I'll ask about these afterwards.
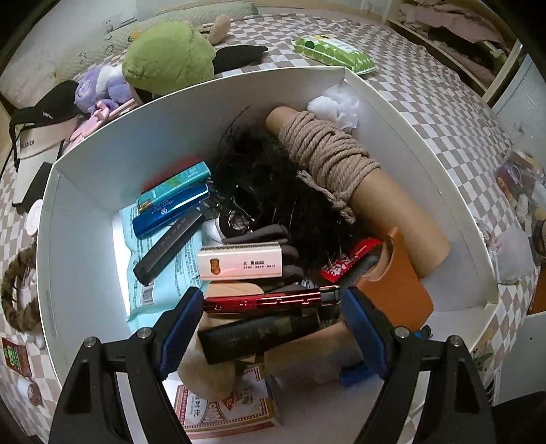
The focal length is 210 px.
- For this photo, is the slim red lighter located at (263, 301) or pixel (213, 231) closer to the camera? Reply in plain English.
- It looks like the slim red lighter located at (263, 301) is nearer.
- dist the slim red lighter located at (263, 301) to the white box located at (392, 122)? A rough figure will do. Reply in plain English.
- I'd say 18 centimetres.
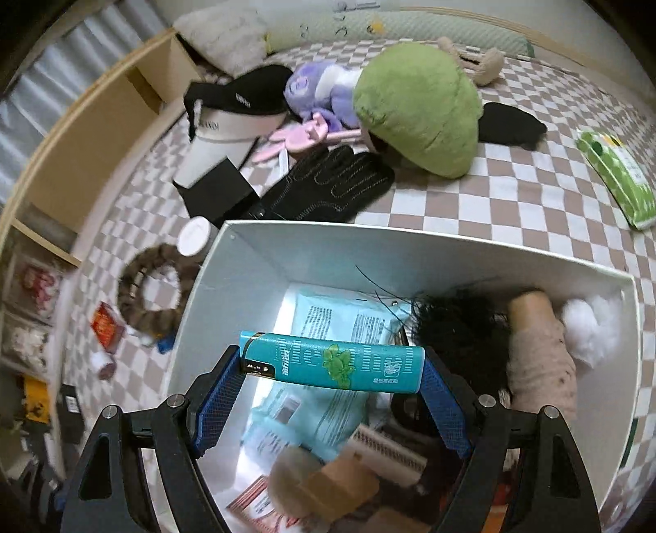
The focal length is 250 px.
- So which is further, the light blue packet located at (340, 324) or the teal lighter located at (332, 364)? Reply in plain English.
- The light blue packet is further away.
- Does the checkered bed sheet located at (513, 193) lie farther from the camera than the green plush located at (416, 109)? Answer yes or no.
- Yes
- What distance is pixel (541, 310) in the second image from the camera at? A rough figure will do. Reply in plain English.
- Its depth is about 13 centimetres.
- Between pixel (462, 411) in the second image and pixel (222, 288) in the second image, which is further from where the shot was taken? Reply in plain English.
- The more distant is pixel (222, 288) in the second image.
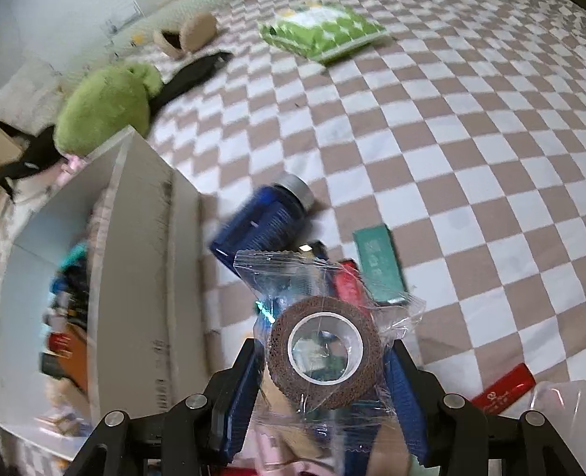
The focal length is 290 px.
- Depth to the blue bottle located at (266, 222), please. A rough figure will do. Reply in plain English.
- Approximately 22 centimetres.
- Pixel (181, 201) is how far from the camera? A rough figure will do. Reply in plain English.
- It's 27 centimetres away.
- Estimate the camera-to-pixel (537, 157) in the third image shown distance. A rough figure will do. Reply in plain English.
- Close to 21 centimetres.
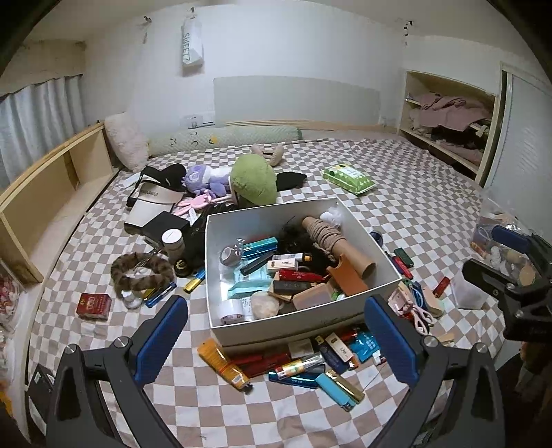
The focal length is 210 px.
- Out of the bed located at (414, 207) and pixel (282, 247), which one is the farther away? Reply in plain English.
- The bed located at (414, 207) is the farther one.
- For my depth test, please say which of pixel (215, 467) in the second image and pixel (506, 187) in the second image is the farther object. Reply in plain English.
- I'd go with pixel (506, 187) in the second image.
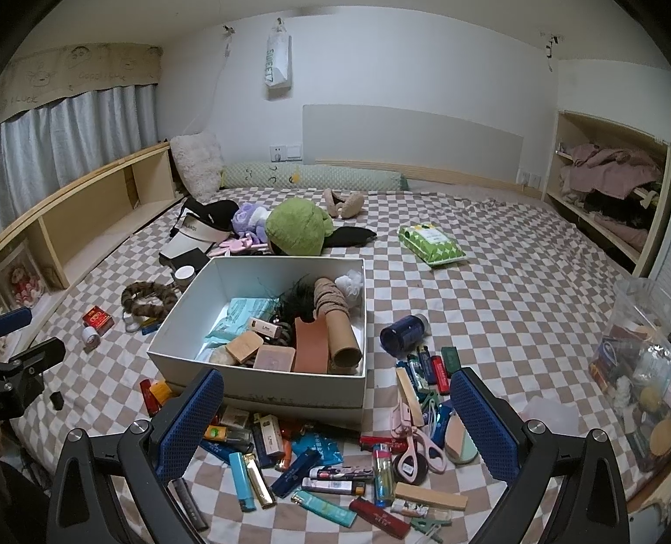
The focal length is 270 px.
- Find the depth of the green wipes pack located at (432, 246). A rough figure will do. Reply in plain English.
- Estimated at 67 centimetres.
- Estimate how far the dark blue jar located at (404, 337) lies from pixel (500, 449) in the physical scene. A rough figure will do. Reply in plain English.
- Close to 38 centimetres.
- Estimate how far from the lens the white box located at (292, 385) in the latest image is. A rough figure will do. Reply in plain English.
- It's 29 centimetres away.
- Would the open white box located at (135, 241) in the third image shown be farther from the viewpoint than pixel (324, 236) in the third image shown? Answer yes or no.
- No
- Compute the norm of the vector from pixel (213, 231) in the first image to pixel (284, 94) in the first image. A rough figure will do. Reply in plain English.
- About 15 centimetres.
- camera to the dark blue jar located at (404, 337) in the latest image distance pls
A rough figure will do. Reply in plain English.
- 43 centimetres.
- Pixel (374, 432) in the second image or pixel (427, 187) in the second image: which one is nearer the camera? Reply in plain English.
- Pixel (374, 432) in the second image, it seems.
